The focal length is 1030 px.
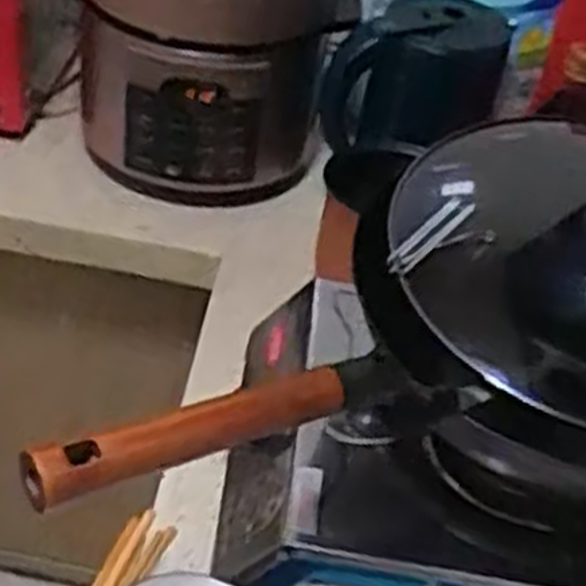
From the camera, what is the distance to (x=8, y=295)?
50.81 inches

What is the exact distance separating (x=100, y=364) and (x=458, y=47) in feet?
1.895

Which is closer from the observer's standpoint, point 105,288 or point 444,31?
point 444,31

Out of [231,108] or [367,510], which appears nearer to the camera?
[367,510]

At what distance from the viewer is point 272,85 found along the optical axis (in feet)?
3.512

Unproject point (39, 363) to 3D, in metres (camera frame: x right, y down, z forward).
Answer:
(-0.332, 0.092, 1.329)

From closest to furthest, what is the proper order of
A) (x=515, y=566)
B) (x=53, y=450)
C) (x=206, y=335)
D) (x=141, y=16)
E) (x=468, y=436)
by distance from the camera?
(x=53, y=450) → (x=468, y=436) → (x=515, y=566) → (x=141, y=16) → (x=206, y=335)

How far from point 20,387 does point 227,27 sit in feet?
1.936

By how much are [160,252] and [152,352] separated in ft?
0.533

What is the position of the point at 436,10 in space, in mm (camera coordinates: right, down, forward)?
(141, -280, 1055)

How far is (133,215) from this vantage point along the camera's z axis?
3.826ft

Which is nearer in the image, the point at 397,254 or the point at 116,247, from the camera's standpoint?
the point at 397,254

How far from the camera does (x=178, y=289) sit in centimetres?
115.7

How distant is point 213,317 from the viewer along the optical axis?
3.718ft

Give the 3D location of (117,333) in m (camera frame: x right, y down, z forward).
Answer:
(-0.215, 0.050, 1.251)

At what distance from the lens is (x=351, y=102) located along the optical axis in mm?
1149

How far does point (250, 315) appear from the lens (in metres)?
1.099

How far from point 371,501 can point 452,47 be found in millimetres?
514

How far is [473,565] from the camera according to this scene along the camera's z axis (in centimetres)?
68.9

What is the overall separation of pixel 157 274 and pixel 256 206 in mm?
135

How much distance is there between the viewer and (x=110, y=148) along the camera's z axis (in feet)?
3.753

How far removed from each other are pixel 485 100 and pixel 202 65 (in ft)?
0.958

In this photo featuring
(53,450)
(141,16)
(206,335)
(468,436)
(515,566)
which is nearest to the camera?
(53,450)
